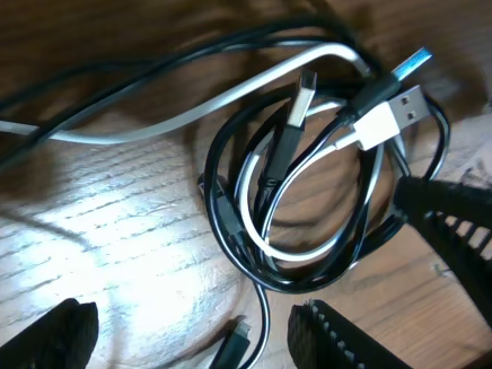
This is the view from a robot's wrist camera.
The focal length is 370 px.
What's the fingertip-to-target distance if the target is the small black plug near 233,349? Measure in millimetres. The gap is 90 millimetres.
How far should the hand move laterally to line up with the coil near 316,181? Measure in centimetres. It's 5.4 centimetres to the right.
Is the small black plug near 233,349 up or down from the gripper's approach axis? Move down.
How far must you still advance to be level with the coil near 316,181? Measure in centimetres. Close to 7.6 centimetres.
